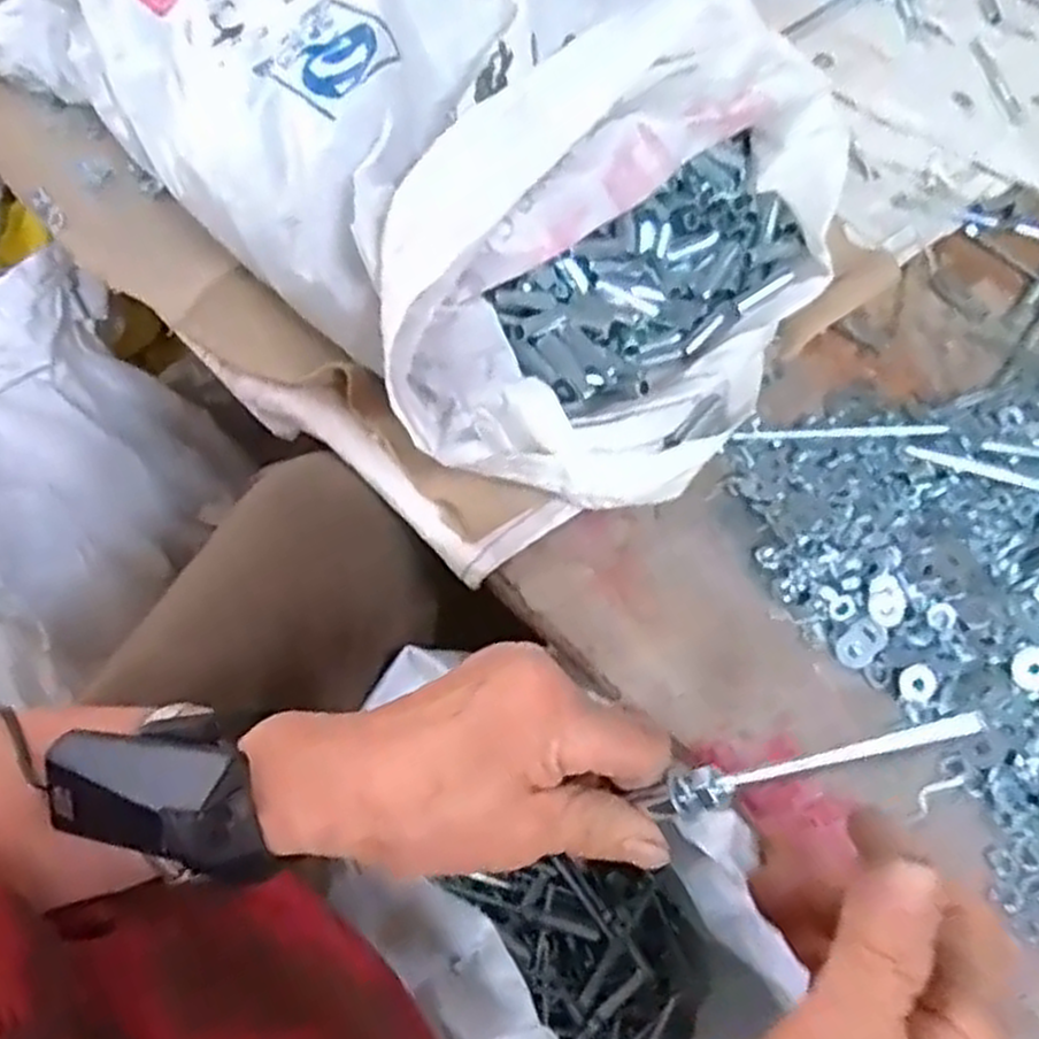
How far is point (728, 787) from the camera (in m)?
0.29
